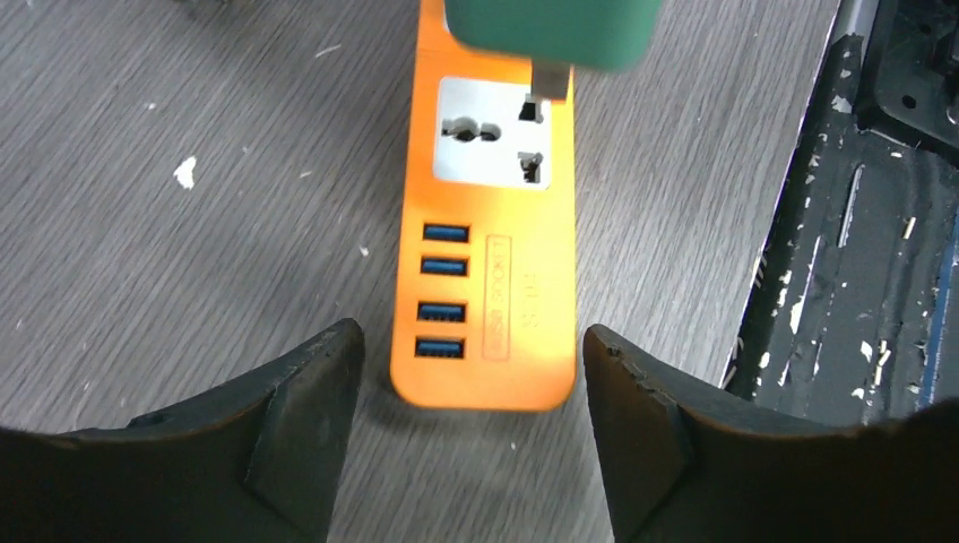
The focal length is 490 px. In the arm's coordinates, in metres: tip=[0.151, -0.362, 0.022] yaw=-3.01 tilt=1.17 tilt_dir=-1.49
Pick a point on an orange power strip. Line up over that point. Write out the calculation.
Orange power strip: pixel (484, 319)
Where the gripper would land: (471, 333)
Offset right in the picture ≈ 0.001 m
Offset up in the picture ≈ -0.001 m
Picture right, in the arm's axes = (cos(yaw), sin(yaw)) = (cos(-3.01), sin(-3.01)) = (-0.991, -0.131)
Picture up, in the arm's axes = (-sin(yaw), cos(yaw)) = (0.131, -0.991)
Move = offset right × picture right + offset up × picture up = 0.001 × (-0.991, -0.131) + (-0.001) × (0.131, -0.991) = (-0.001, 0.001) m
Target = tip + move = (0.151, -0.362) + (-0.001, 0.001) = (0.150, -0.361) m
Distance to move = √((-0.001)² + 0.001²) = 0.001 m
Already lined up (within 0.02 m)? 0.001 < 0.02, so yes
